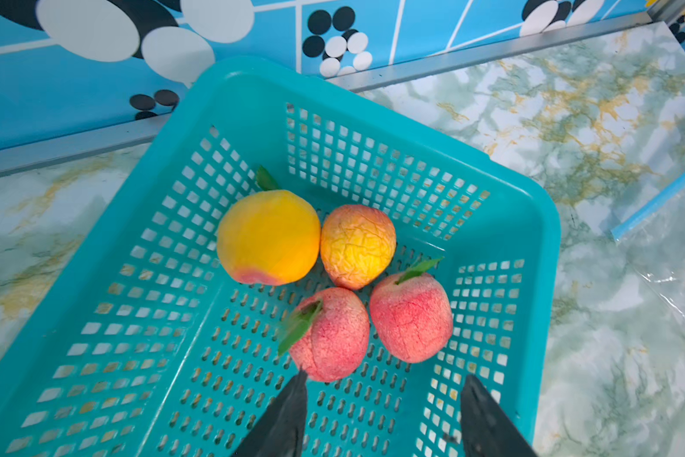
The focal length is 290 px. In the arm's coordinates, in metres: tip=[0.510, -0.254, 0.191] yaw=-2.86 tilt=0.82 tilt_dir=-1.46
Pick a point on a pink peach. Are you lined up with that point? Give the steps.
Pink peach: pixel (330, 335)
Spot straight below the gripper: (348, 360)
Offset right in the image ≈ -0.013 m
Offset up in the image ≈ 0.015 m
Image right, in the arm's axes = (cos(yaw), sin(yaw)) = (cos(-2.86), sin(-2.86)) = (-0.961, -0.278)
Image up, in the arm's axes = (-sin(yaw), cos(yaw)) = (0.278, -0.961)
Move = offset right · image right + offset up · image up = -0.013 · (-0.961, -0.278) + 0.015 · (0.278, -0.961) = (0.017, -0.011) m
New position = tip + move = (0.510, -0.254) + (0.017, -0.011) = (0.527, -0.265) m
Distance to move = √(0.017² + (-0.011)²) = 0.02025 m
Lined up (within 0.02 m)? 0.02025 ≥ 0.02, so no
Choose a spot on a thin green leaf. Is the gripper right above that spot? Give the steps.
Thin green leaf: pixel (298, 326)
Spot straight below the gripper: (348, 360)
Offset right in the image ≈ -0.036 m
Offset up in the image ≈ 0.021 m
Image right, in the arm's axes = (cos(yaw), sin(yaw)) = (cos(-2.86), sin(-2.86)) = (-0.961, -0.278)
Image up, in the arm's axes = (-sin(yaw), cos(yaw)) = (0.278, -0.961)
Move = offset right · image right + offset up · image up = -0.036 · (-0.961, -0.278) + 0.021 · (0.278, -0.961) = (0.040, -0.010) m
New position = tip + move = (0.510, -0.254) + (0.040, -0.010) = (0.550, -0.264) m
Distance to move = √(0.040² + (-0.010)²) = 0.041 m
Lined up (within 0.02 m)? 0.041 ≥ 0.02, so no
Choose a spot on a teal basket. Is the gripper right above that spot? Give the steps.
Teal basket: pixel (237, 76)
Spot straight below the gripper: (348, 360)
Offset right in the image ≈ -0.086 m
Offset up in the image ≈ 0.174 m
Image right, in the arm's axes = (cos(yaw), sin(yaw)) = (cos(-2.86), sin(-2.86)) = (-0.961, -0.278)
Image up, in the arm's axes = (-sin(yaw), cos(yaw)) = (0.278, -0.961)
Move = offset right · image right + offset up · image up = -0.086 · (-0.961, -0.278) + 0.174 · (0.278, -0.961) = (0.131, -0.143) m
New position = tip + move = (0.510, -0.254) + (0.131, -0.143) = (0.641, -0.397) m
Distance to move = √(0.131² + (-0.143)²) = 0.194 m
Lined up (within 0.02 m)? 0.194 ≥ 0.02, so no
